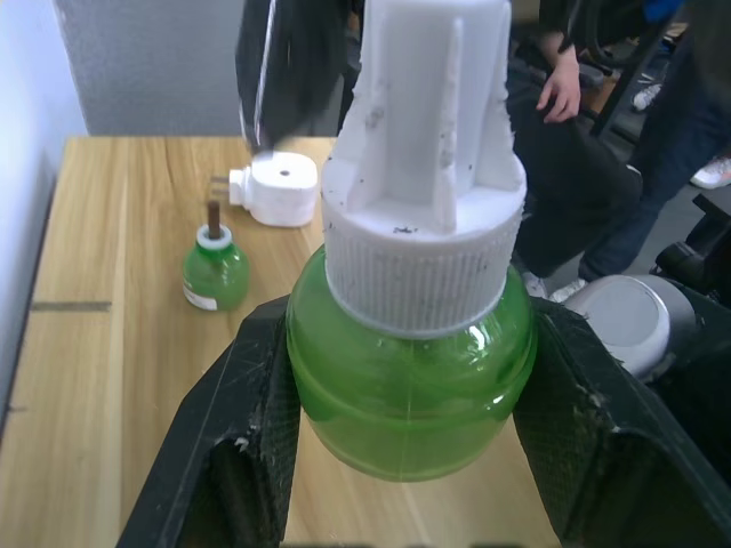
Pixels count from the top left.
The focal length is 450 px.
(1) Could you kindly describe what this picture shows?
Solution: A gripper with black fingers holds a green, white-capped bottle over a wooden table with a white plug adapter and a small round green container on it, while people are partly visible in the background.
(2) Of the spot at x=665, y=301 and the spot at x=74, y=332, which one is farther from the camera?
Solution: The spot at x=665, y=301.
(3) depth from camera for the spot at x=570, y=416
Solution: Approximately 0.062 m.
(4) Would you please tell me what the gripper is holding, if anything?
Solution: A green bottle with a white cap
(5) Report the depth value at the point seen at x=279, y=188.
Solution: Approximately 0.370 m.
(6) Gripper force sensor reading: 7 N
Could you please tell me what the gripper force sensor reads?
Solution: 7 N
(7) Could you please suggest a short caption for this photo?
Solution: Green bottle above a wooden table
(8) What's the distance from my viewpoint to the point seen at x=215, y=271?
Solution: Approximately 0.296 m.
